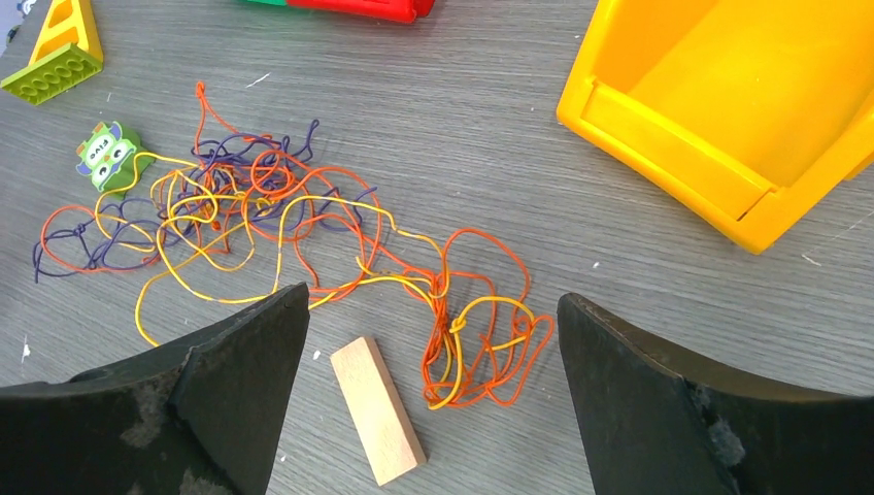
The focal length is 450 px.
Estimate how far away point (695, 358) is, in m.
0.090
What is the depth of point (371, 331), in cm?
26.9
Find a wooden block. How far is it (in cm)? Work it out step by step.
Pixel: (393, 449)
Edge pixels: (353, 419), (399, 399)
Span in pixels = sqrt((399 - 353)^2 + (419 - 399)^2) = 50 px
Physical span: about 2.7 cm
Depth = focal length * physical span / span in pixels = 450 * 2.7 / 50 = 24.3 cm
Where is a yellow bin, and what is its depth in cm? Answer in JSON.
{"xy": [720, 87], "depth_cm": 24.4}
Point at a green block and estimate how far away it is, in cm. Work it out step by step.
Pixel: (68, 66)
Edge pixels: (42, 58), (61, 92)
Span in pixels = sqrt((61 - 42)^2 + (92 - 58)^2) = 39 px
Physical span: about 3.8 cm
Depth = focal length * physical span / span in pixels = 450 * 3.8 / 39 = 43.8 cm
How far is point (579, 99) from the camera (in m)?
0.226
